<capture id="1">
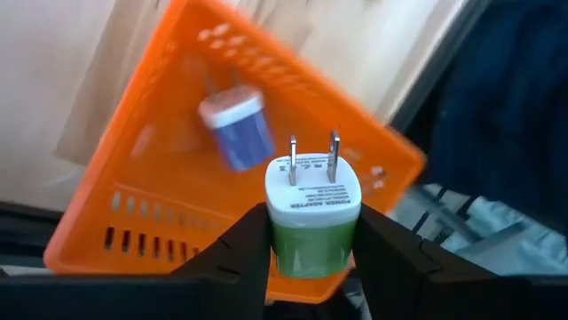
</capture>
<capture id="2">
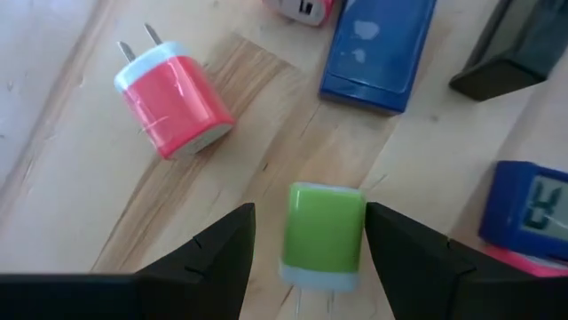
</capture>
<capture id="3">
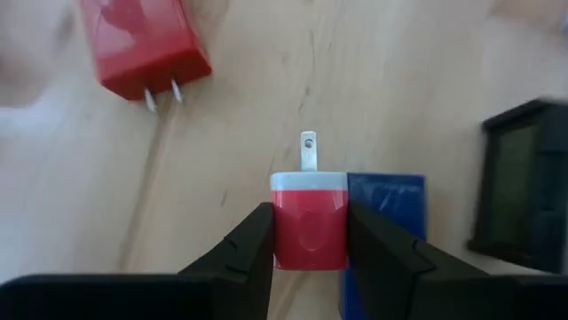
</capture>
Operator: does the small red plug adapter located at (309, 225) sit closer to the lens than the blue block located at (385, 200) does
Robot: yes
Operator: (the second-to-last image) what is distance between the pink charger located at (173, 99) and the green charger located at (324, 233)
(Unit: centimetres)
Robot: approx. 6.8 cm
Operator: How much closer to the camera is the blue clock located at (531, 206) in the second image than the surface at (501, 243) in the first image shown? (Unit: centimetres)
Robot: 41.9 cm
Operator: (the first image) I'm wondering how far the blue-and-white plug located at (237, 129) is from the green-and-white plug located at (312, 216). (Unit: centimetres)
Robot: approx. 6.7 cm
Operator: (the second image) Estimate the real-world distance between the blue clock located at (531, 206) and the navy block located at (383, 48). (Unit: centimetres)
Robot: approx. 8.2 cm
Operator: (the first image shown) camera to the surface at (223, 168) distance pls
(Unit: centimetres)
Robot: approx. 17.3 cm
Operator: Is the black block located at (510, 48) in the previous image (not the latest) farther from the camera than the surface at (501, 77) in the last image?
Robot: no
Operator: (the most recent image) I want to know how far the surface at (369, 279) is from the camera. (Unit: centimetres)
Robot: approx. 8.3 cm
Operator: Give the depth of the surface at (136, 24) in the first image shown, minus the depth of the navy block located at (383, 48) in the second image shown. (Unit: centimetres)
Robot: 2.5 cm
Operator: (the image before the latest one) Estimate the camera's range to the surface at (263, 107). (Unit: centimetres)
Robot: approx. 12.5 cm
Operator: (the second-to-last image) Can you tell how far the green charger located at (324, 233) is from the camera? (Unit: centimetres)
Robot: approx. 9.6 cm
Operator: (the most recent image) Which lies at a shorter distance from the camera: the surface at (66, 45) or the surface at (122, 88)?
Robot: the surface at (122, 88)
